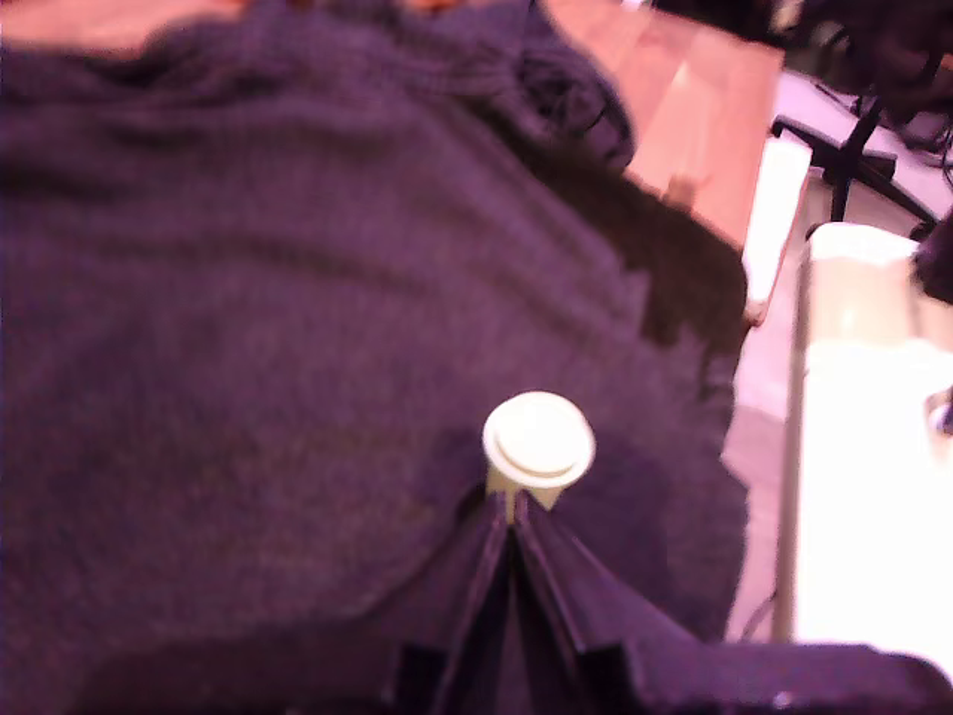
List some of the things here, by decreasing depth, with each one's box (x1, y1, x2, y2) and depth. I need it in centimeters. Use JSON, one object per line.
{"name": "dark gray cloth", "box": [0, 1, 746, 715], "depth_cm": 30.2}
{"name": "white table", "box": [774, 223, 953, 678], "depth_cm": 26.1}

